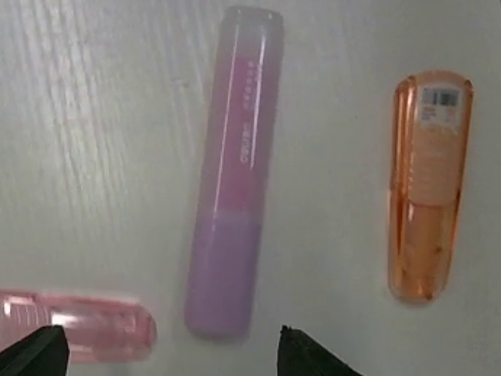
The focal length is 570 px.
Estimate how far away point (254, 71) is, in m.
0.21
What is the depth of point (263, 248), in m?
0.22
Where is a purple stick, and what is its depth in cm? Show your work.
Position in the image: (234, 174)
Edges: (214, 338), (254, 10)
Span in pixels = sqrt((254 - 214)^2 + (338 - 10)^2) = 330 px
Physical span: about 12.1 cm
Depth = focal length * physical span / span in pixels = 570 * 12.1 / 330 = 20.9 cm
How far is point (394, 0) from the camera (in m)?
0.21
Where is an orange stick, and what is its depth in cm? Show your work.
Position in the image: (430, 185)
Edges: (421, 303), (435, 71)
Span in pixels = sqrt((435 - 421)^2 + (303 - 71)^2) = 232 px
Physical span: about 8.5 cm
Depth = focal length * physical span / span in pixels = 570 * 8.5 / 232 = 20.9 cm
